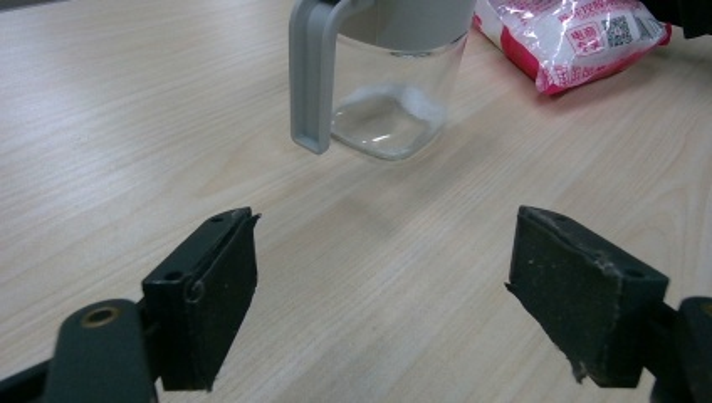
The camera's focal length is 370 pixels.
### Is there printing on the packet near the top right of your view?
Yes, there is

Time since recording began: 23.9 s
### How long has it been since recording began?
23.9 seconds

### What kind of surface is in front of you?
A light wood-grain tabletop

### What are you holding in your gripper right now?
Nothing; the gripper's jaws are open and empty.

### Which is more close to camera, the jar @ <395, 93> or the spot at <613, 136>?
the jar @ <395, 93>

